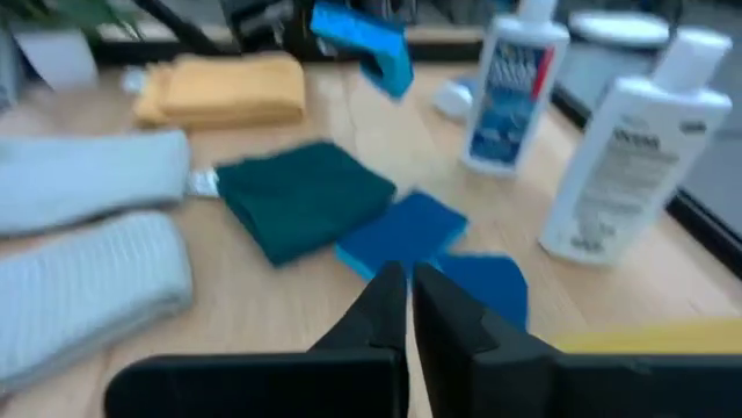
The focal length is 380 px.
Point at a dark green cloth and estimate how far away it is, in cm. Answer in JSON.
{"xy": [303, 195], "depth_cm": 33.4}
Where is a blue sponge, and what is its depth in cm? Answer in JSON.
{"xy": [408, 236], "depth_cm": 31.5}
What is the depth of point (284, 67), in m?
0.52
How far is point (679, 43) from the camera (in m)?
0.21
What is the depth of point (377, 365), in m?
0.04
